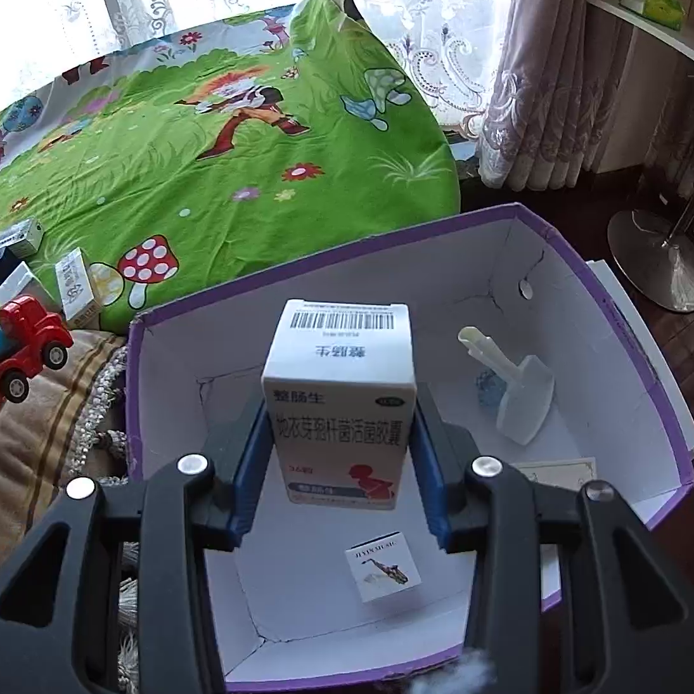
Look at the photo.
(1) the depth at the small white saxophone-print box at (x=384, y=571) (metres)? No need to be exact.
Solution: 0.20m or so.
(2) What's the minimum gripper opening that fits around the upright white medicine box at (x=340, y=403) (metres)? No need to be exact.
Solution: Somewhere near 0.04m.
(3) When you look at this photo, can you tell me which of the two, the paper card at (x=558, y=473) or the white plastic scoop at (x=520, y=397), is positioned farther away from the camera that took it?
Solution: It would be the white plastic scoop.
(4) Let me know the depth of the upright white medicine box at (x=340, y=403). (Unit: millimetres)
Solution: 99mm from the camera.
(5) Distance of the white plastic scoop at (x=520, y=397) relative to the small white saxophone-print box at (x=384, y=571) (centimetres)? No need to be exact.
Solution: It comes to 17cm.
